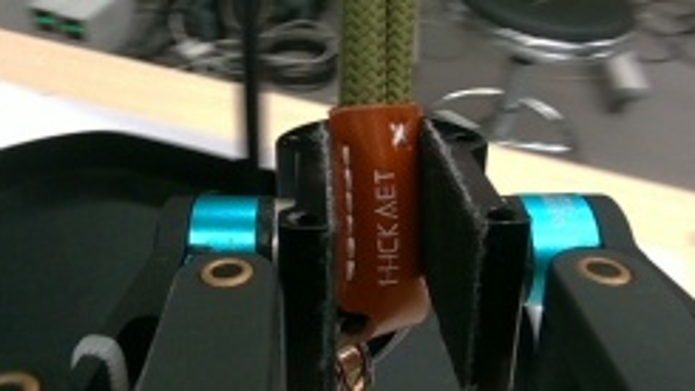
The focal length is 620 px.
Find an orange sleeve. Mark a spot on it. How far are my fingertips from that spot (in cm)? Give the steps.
Where the fingertips would meet: at (360, 188), depth ≈ 11.2 cm
Orange sleeve: at (378, 225), depth ≈ 9.1 cm
Forward = object depth − fingertip depth = 9.1 − 11.2 = -2.1 cm
Right of the fingertips ≈ 0.1 cm
Down from the fingertips ≈ 0.4 cm
Distance = √(forward² + right² + down²) = √((-2.1)² + 0.1² + 0.4²) = 2.1 cm
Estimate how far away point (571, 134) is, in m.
1.580
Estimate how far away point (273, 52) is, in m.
1.812
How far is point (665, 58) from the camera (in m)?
1.956
